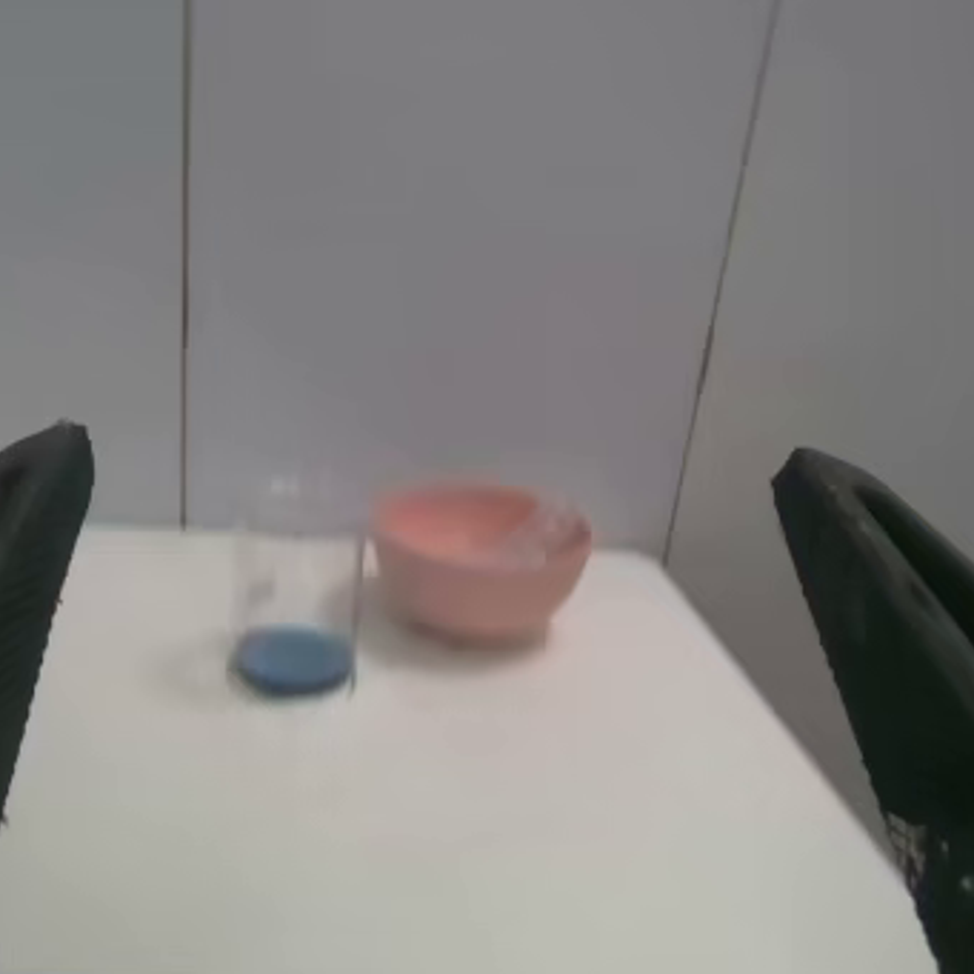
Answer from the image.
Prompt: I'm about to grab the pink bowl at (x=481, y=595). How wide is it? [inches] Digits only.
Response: 5.0

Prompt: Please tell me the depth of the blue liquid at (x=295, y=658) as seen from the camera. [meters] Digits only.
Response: 0.532

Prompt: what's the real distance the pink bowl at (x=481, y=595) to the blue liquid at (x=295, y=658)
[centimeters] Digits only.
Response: 11.8

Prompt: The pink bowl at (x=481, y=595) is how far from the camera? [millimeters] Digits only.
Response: 560

